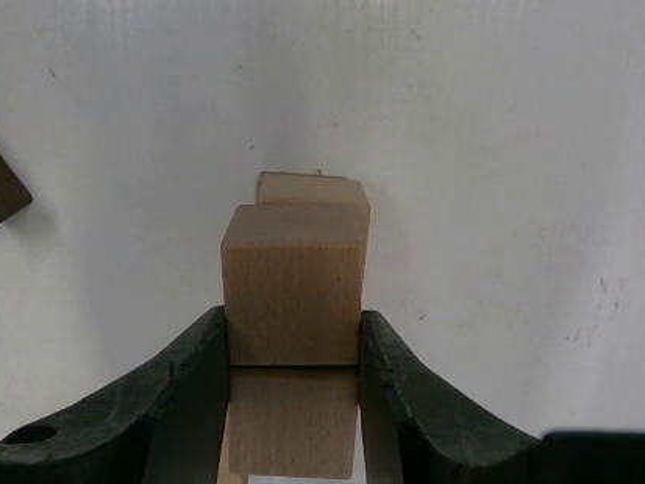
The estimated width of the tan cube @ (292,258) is 29 millimetres.
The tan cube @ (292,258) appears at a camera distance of 130 millimetres.
